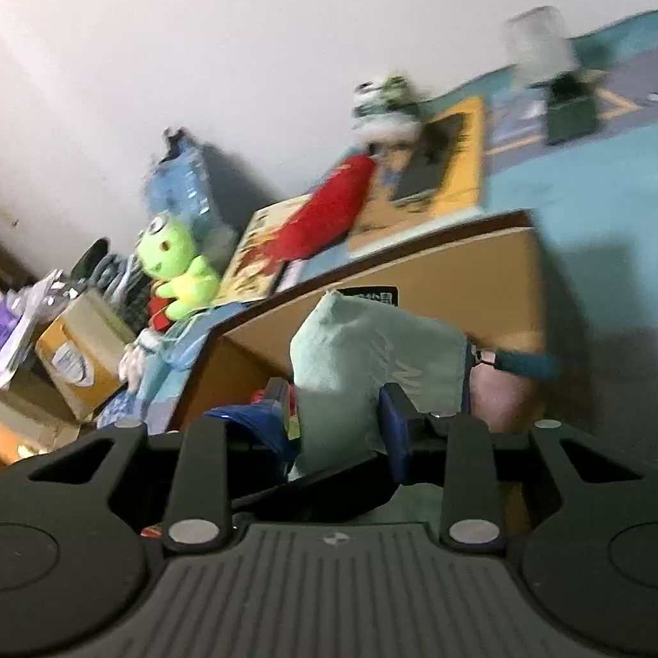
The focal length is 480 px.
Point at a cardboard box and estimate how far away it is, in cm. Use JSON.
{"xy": [79, 349], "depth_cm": 79.7}
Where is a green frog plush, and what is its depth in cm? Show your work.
Position in the image: (168, 253)
Edge pixels: (150, 222), (200, 308)
Size in pixels = sqrt((200 - 150)**2 + (308 - 222)**2) = 99 px
True size ~ 16.6 cm
Distance from the camera = focal length * true size / size in pixels = 480 * 16.6 / 99 = 80.5 cm
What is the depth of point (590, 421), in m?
0.25
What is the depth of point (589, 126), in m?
0.43
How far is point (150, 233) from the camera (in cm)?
74.9
